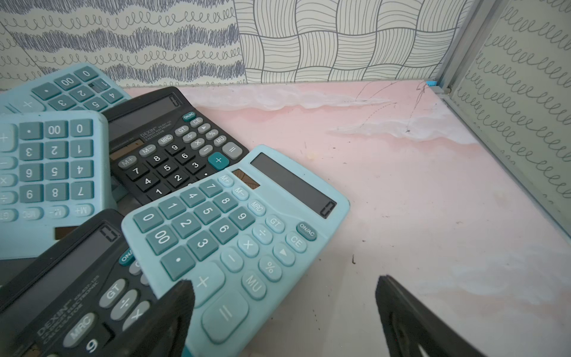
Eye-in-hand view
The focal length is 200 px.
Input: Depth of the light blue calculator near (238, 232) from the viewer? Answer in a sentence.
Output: Along the camera's viewing axis, the light blue calculator near (238, 232) is 15.3 centimetres out.
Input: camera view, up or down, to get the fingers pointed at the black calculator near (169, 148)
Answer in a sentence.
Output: To be aimed dead at the black calculator near (169, 148), I should move in my camera view up.
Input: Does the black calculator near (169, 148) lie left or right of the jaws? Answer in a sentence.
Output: For alignment with the black calculator near (169, 148), the direction of travel is left.
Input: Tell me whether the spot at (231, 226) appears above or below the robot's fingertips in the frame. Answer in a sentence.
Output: The spot at (231, 226) appears above the robot's fingertips in the frame.
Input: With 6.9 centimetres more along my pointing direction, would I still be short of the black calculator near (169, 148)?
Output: yes
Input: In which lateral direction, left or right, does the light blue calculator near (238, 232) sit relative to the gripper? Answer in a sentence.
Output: To line up with the light blue calculator near (238, 232), the gripper must shift left.
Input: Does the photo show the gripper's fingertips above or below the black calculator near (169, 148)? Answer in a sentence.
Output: In the photo, the gripper's fingertips are below the black calculator near (169, 148).
